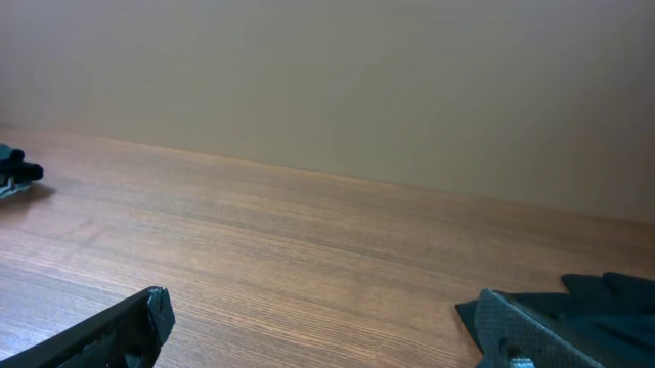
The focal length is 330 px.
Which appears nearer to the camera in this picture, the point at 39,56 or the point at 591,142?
the point at 591,142

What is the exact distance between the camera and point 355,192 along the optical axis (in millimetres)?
577

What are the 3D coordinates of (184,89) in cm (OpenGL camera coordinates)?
(-27.2, 18.2, -64.4)

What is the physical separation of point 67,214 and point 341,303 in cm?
40.1

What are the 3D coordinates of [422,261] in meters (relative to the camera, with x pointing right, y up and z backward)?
(0.123, -0.099, -0.419)

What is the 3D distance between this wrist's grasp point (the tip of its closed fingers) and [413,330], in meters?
0.265

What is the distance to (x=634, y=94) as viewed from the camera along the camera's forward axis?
0.480 metres

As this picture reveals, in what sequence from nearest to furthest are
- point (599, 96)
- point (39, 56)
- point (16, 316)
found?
point (16, 316) → point (599, 96) → point (39, 56)

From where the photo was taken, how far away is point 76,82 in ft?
2.284

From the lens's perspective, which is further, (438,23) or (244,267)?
(438,23)

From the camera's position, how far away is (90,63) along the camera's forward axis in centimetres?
66.8

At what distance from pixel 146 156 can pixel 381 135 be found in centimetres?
45.8

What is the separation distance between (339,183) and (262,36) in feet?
0.946

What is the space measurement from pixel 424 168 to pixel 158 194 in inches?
17.81

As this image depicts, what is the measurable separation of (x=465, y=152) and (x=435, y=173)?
6.1 centimetres

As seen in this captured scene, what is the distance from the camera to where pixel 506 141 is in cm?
54.9

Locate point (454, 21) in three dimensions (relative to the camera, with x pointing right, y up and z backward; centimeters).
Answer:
(19.5, 24.1, -49.3)

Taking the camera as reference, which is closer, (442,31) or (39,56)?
(442,31)

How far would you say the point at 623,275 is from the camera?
0.399 metres

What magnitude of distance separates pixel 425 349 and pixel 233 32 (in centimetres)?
55.6

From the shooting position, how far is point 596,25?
45.6 cm

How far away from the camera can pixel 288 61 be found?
575mm

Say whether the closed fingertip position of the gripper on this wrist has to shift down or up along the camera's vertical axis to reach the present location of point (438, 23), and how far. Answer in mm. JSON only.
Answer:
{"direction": "up", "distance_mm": 277}

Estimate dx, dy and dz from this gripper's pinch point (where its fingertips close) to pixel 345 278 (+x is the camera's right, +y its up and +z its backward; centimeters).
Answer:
(2.4, -7.5, -28.6)

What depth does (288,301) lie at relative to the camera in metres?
0.344

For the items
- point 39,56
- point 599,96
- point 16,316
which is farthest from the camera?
point 39,56

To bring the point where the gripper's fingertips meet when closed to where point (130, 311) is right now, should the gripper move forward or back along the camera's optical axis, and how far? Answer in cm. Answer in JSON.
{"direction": "back", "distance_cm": 1.9}
